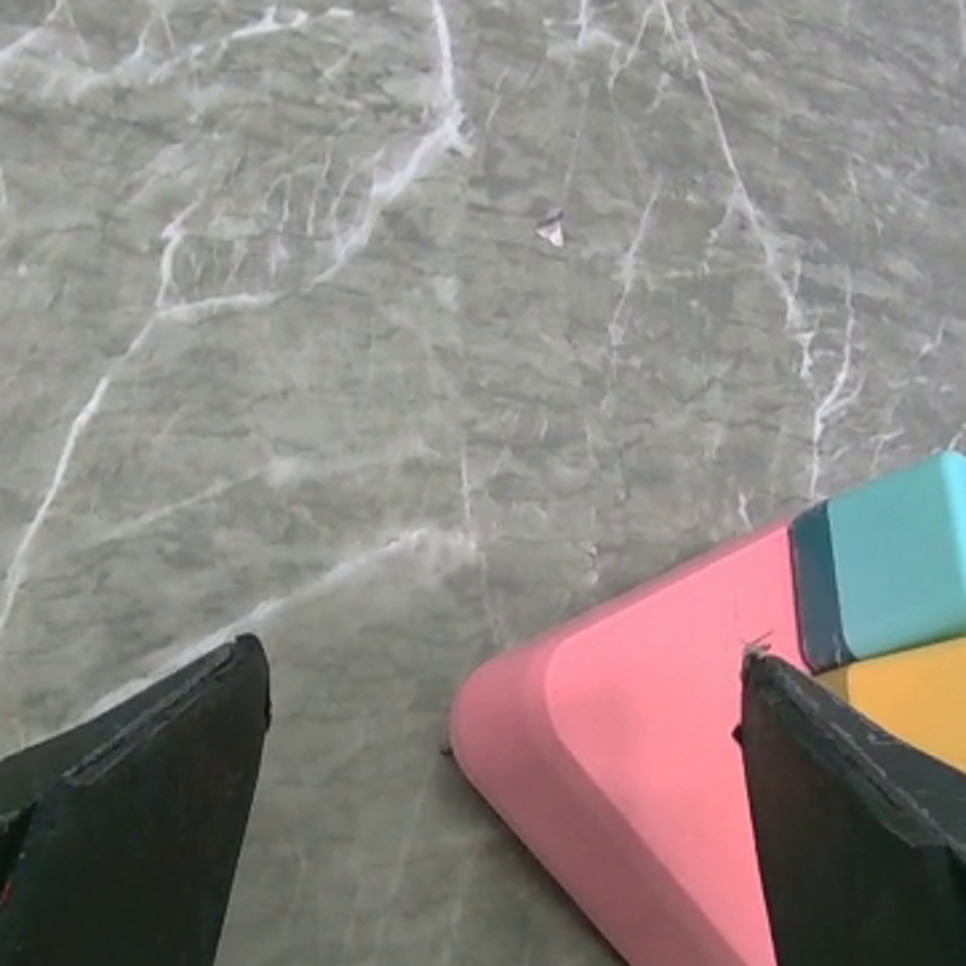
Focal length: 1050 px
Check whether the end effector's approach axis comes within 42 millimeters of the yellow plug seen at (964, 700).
No.
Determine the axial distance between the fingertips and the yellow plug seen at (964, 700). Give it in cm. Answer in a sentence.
Projected onto the approach axis, the distance from the fingertips to the yellow plug seen at (964, 700) comes to 3 centimeters.
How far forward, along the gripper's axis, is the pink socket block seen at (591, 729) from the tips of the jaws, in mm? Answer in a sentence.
The forward offset of the pink socket block seen at (591, 729) from the gripper's fingertips along the approach axis is 17 millimeters.
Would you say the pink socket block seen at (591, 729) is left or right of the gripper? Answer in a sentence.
For alignment with the pink socket block seen at (591, 729), the direction of travel is right.
